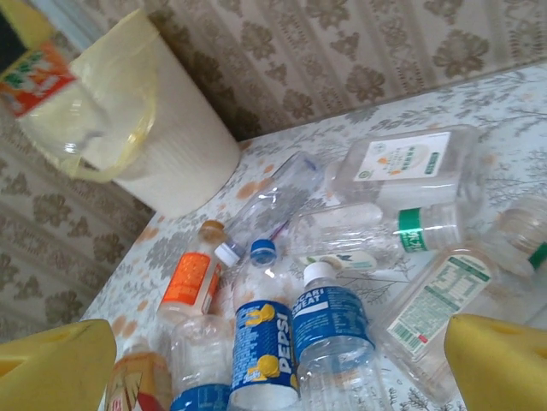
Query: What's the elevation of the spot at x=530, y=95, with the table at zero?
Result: 0.0 cm
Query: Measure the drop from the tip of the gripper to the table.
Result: 20.5 cm
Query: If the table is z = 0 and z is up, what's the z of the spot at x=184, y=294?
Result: 5.5 cm
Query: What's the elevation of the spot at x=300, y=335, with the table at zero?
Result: 6.1 cm
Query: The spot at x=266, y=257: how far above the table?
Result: 3.2 cm
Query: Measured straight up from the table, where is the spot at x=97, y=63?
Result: 28.3 cm
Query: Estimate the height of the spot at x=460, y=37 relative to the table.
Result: 4.5 cm
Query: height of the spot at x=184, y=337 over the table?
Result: 6.3 cm
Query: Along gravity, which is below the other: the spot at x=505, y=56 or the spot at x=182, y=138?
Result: the spot at x=505, y=56
